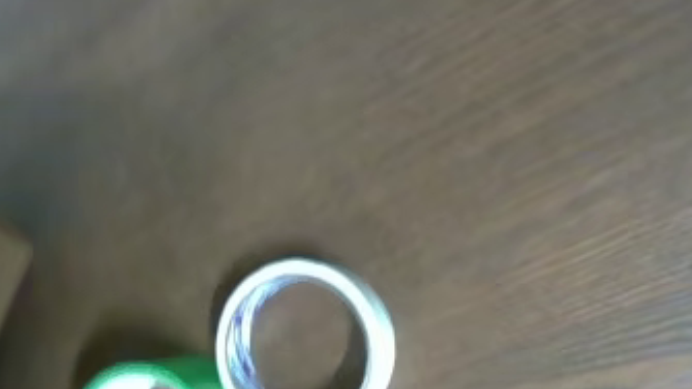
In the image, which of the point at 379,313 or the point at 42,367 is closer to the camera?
the point at 379,313

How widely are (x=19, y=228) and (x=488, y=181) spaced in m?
0.295

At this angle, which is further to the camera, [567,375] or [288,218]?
[288,218]

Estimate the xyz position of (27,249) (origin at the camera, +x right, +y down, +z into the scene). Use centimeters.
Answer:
(-20.0, 3.5, 42.3)

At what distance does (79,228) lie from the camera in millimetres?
413

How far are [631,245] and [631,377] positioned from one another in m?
0.061

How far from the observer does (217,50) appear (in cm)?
39.4

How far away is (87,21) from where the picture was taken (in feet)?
1.404

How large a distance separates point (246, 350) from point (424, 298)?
10.2 cm

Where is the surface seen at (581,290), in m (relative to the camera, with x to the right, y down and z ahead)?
(0.112, 0.046, 0.313)

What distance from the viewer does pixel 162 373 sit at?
0.326 m

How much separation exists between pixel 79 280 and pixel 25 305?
1.74 inches

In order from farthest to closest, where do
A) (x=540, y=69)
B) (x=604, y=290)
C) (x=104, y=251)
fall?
(x=104, y=251) → (x=540, y=69) → (x=604, y=290)

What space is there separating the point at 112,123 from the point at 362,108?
159mm

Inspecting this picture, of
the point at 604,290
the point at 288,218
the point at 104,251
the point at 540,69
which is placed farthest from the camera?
the point at 104,251

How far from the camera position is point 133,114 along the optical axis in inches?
16.10

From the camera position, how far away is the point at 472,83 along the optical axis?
343 millimetres

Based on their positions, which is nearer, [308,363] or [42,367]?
[308,363]

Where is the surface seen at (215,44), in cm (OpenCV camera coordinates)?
(-7.4, -8.5, 39.5)

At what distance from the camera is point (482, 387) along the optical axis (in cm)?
32.2

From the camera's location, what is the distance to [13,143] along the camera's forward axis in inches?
17.25

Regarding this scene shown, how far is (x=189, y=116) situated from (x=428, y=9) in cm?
14.9

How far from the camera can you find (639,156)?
1.024ft
